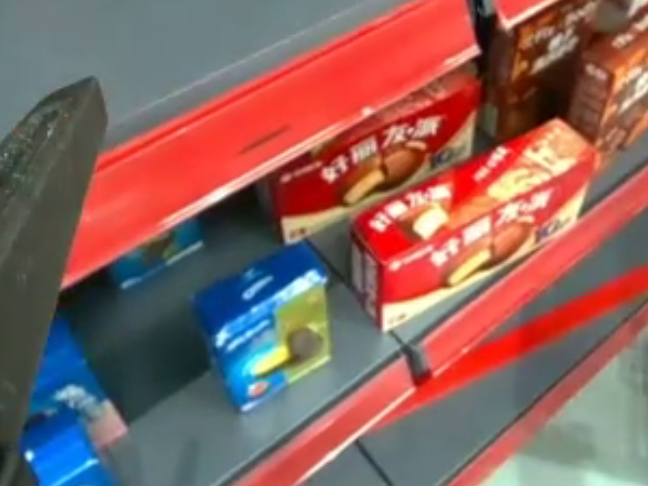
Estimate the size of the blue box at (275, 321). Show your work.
Real span ~ 9.8 cm
Endpoints: (212, 358), (326, 293)
Apparent span = sqrt((326 - 212)**2 + (358 - 293)**2) = 131 px
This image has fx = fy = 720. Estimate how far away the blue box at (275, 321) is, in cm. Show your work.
Distance from the camera = focal length * real span / apparent span = 720 * 9.8 / 131 = 53.9 cm
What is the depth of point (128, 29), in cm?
30.8
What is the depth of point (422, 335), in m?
0.630
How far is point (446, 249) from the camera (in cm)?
60.6
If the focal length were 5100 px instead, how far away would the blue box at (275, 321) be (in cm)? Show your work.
Distance from the camera = focal length * real span / apparent span = 5100 * 9.8 / 131 = 381.5 cm
